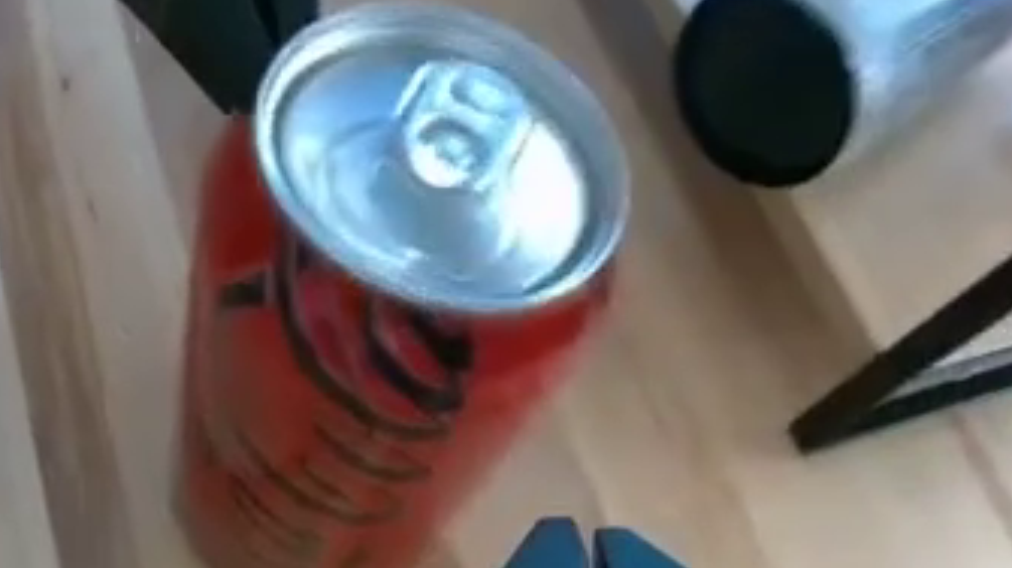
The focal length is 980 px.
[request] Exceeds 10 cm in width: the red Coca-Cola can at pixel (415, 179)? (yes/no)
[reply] no
